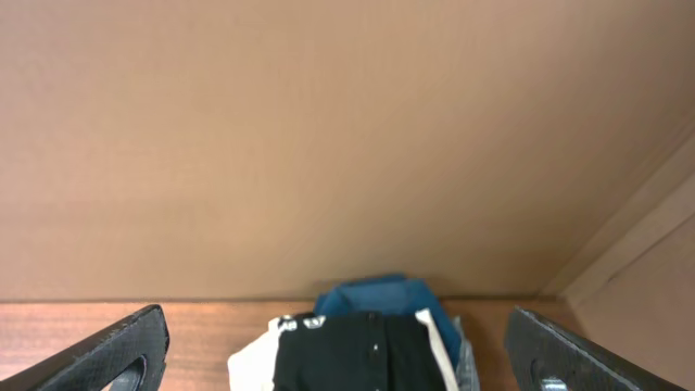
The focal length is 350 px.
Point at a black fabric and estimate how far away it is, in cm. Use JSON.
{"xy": [365, 352], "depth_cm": 34.3}
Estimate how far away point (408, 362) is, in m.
0.35
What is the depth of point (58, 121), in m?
0.32
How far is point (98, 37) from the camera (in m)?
0.27
